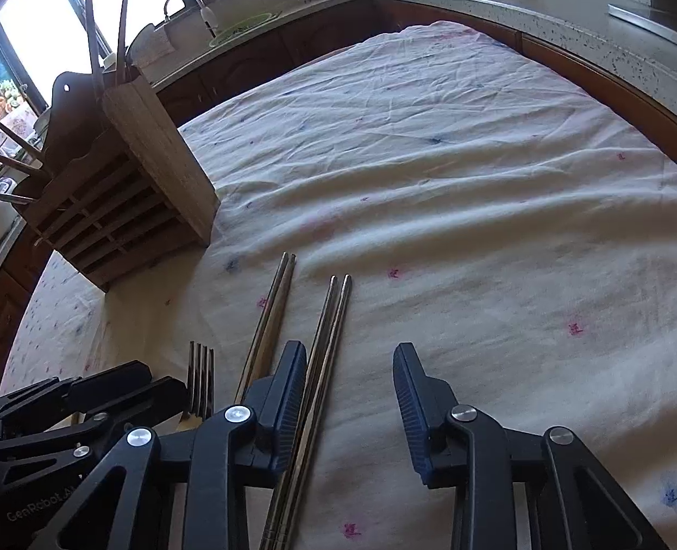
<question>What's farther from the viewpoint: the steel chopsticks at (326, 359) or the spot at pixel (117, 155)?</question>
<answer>The spot at pixel (117, 155), I'd say.</answer>
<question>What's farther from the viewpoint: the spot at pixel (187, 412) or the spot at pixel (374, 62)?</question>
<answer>The spot at pixel (374, 62), I'd say.</answer>
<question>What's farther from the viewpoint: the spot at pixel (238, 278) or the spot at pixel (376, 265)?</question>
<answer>The spot at pixel (238, 278), I'd say.</answer>
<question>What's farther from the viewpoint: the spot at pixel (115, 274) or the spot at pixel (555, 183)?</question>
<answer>The spot at pixel (115, 274), I'd say.</answer>
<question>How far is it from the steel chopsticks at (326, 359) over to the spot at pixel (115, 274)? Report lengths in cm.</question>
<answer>Somewhere around 22.8 centimeters.</answer>
